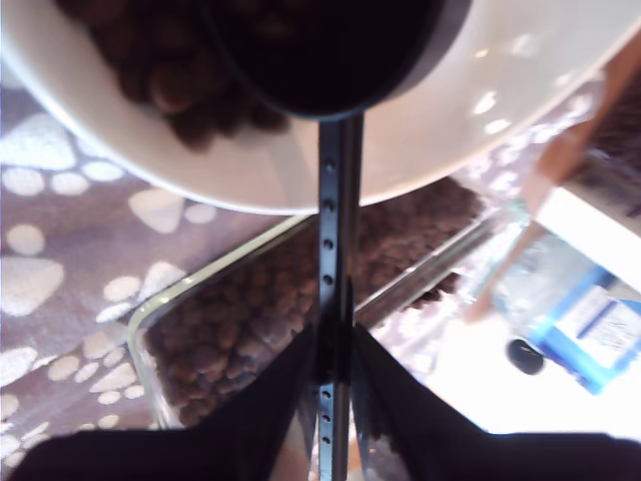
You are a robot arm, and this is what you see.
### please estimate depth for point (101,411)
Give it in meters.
0.21 m

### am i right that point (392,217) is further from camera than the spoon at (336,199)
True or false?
true

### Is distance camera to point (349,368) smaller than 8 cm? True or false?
false

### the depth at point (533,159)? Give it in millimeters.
388 mm

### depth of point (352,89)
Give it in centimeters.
9 cm

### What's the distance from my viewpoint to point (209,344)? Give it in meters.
0.16 m

